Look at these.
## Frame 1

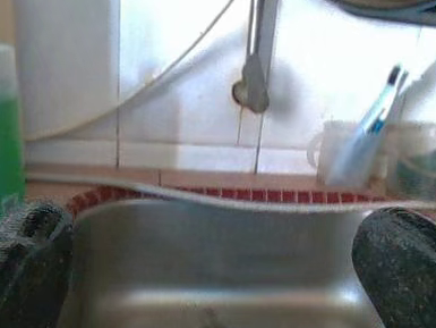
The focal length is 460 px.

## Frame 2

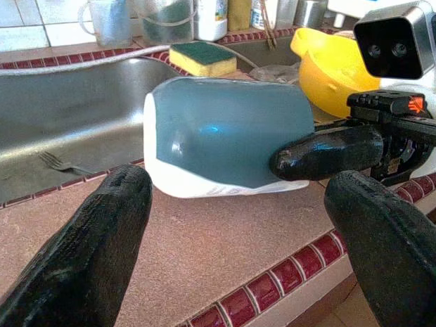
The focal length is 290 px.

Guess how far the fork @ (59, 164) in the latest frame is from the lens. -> Somewhere near 501 millimeters.
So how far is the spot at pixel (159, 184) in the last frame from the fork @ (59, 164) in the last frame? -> About 405 millimeters.
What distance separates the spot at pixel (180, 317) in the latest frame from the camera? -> Somewhere near 160 millimeters.
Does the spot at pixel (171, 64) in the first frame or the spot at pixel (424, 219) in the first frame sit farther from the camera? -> The spot at pixel (171, 64) in the first frame is the more distant one.
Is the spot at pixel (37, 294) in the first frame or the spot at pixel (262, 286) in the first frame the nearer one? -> Looks like the spot at pixel (37, 294) in the first frame.
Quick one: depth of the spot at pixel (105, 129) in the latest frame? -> Approximately 562 millimeters.
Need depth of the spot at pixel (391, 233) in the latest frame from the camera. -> Looks like 69 millimeters.
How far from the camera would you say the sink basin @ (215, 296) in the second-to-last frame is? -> Estimated at 581 millimeters.
